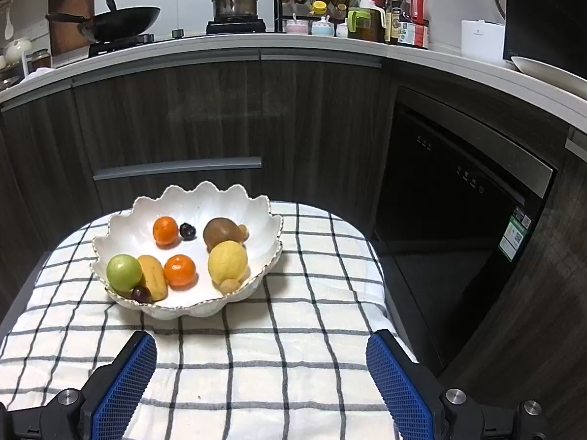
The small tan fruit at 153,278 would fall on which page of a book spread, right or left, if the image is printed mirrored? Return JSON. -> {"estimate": "right"}
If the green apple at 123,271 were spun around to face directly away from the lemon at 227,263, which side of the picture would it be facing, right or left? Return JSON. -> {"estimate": "left"}
